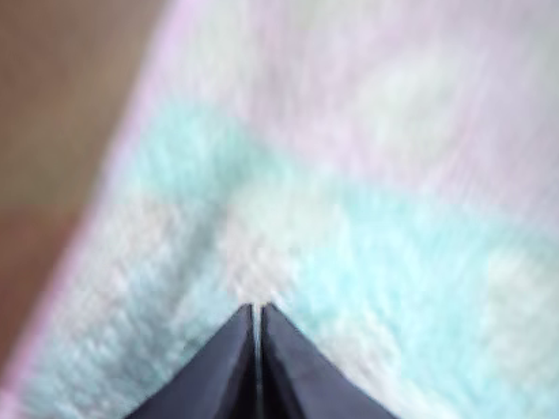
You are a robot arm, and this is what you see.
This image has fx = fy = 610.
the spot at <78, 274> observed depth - 0.156 metres
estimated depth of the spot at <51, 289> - 0.154 metres
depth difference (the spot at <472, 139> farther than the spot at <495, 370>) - 0.025 metres
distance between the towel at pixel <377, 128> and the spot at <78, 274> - 0.093 metres
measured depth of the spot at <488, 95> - 0.189 metres
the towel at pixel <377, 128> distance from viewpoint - 0.180 metres
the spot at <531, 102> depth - 0.189 metres
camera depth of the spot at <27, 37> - 0.179 metres
